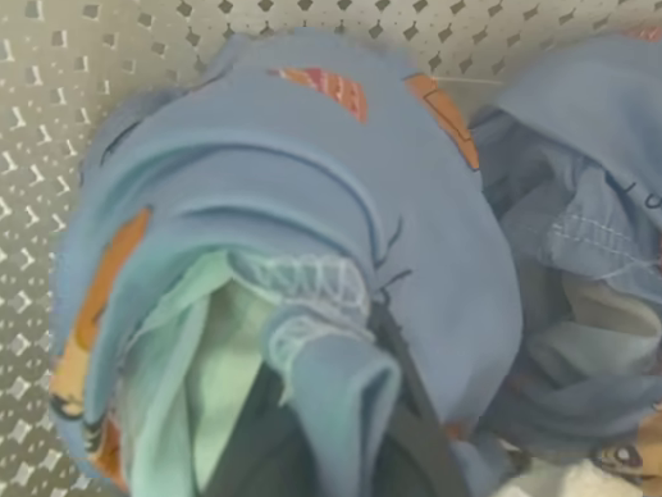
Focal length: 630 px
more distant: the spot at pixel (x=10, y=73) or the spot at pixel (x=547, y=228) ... spot at pixel (x=547, y=228)
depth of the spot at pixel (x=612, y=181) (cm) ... 17
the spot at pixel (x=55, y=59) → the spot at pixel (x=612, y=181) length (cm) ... 15
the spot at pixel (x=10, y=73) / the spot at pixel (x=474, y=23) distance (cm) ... 13
